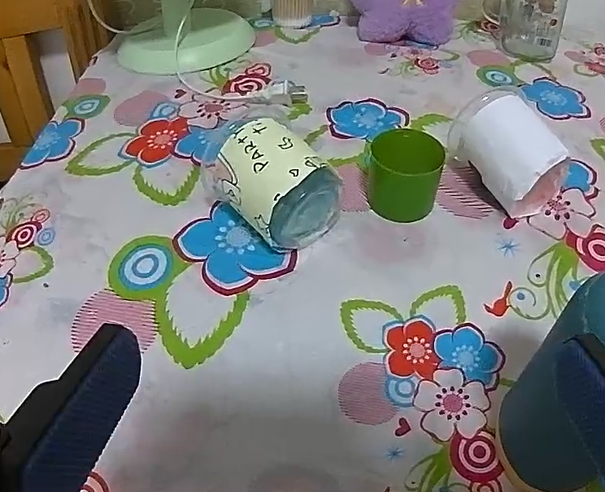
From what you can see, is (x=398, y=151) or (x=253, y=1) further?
(x=253, y=1)

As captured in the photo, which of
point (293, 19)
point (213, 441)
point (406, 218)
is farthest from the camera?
point (293, 19)

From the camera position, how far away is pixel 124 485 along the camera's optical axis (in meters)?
0.22

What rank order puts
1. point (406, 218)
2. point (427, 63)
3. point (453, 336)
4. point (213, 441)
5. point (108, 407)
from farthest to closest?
point (427, 63), point (406, 218), point (453, 336), point (213, 441), point (108, 407)

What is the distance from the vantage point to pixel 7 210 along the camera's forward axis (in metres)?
0.37

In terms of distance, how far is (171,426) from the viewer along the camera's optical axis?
24.7cm

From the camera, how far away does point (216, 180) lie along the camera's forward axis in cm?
33.1

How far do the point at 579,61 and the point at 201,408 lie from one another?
23.95 inches

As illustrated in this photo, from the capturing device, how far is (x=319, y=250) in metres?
0.34

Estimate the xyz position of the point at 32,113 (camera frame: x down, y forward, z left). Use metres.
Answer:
(-0.201, 0.711, 0.447)

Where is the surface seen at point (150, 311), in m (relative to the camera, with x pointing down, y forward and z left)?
(0.042, 0.300, 0.095)

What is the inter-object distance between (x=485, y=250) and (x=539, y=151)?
7.8cm

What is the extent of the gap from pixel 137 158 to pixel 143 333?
186 mm

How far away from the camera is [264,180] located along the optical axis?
29.6 cm

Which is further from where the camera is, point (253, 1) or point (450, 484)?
point (253, 1)

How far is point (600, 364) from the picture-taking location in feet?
0.30

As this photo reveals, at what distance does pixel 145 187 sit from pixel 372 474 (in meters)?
0.27

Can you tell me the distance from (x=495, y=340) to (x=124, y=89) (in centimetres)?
44.4

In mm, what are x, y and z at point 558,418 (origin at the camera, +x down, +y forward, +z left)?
(71, 169, -98)

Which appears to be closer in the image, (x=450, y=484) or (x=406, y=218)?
(x=450, y=484)

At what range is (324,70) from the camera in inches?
20.50

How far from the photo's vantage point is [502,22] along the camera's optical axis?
1.762 ft

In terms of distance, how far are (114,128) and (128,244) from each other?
167 mm
